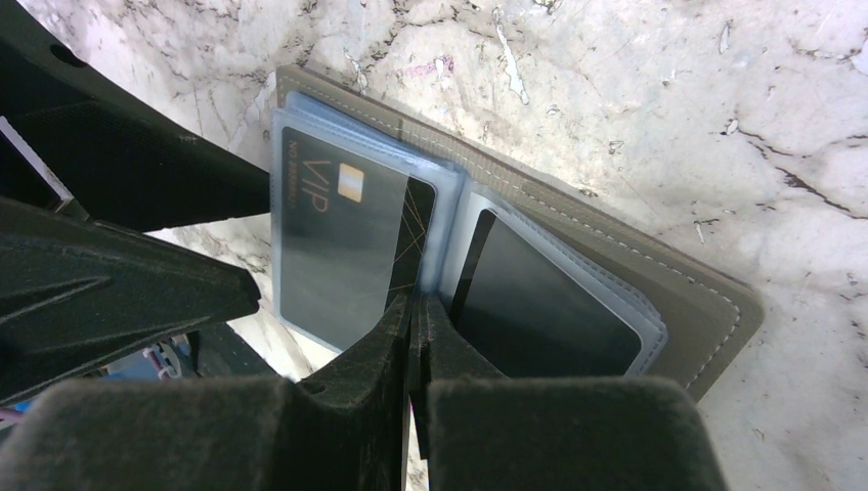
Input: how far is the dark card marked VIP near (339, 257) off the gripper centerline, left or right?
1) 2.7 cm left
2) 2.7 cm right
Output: 1
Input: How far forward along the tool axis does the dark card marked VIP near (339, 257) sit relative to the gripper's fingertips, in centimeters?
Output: 1.4 cm
